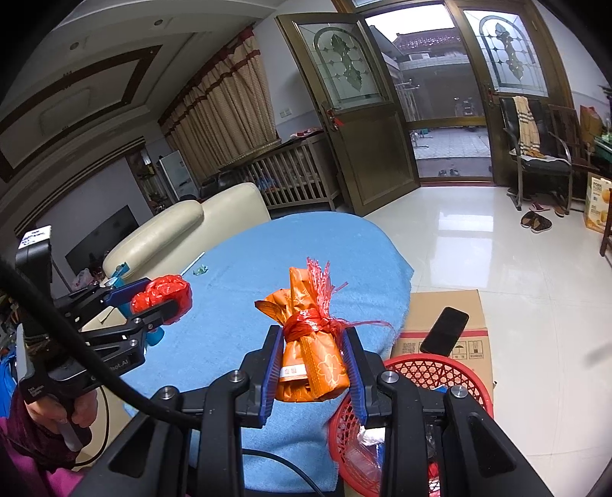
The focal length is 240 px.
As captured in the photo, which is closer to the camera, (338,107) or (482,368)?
(482,368)

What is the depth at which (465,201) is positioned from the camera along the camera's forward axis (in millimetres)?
1777

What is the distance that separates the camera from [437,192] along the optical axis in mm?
2092

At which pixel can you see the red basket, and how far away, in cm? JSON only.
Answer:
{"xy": [432, 371], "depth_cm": 33.1}

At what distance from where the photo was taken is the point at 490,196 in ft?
5.529

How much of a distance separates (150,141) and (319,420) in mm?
5626

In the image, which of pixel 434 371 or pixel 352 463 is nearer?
pixel 352 463

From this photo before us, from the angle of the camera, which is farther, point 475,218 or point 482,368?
point 475,218

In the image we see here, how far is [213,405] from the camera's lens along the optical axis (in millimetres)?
60

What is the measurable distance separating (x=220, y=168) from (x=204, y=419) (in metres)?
3.173

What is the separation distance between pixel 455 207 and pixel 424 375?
1915 mm

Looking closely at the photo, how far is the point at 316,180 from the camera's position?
2.240 meters

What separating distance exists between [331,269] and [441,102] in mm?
2508

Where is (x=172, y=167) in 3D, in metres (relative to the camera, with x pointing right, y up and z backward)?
(-2.813, 2.087, -3.890)

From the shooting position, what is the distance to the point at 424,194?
2.154 metres

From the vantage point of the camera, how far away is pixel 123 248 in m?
0.728

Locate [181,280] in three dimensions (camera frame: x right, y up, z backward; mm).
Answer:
(-126, -11, -206)

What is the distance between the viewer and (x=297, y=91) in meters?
2.246
